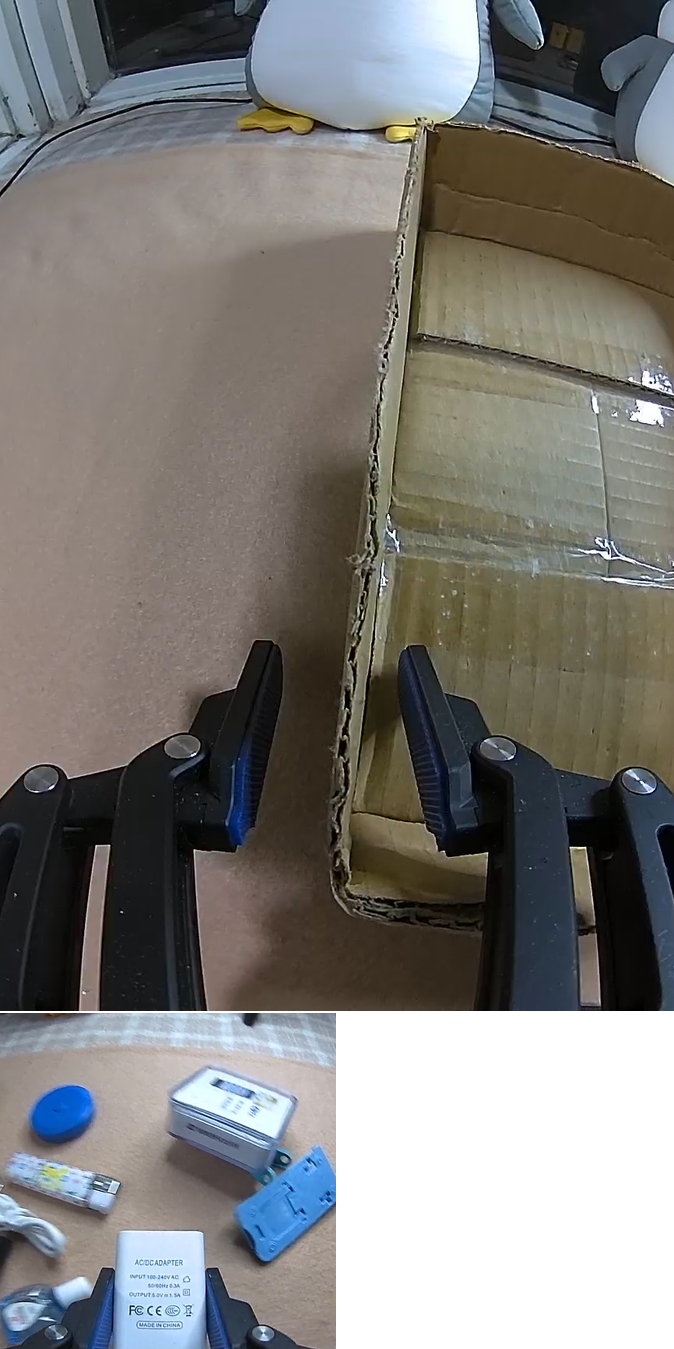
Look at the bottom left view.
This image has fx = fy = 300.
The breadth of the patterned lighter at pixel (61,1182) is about 2.2 cm.
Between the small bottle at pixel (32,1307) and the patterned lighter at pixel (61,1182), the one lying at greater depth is the patterned lighter.
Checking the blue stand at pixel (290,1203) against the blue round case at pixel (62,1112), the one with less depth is the blue stand.
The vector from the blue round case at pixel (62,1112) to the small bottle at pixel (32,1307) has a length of 13.4 cm.
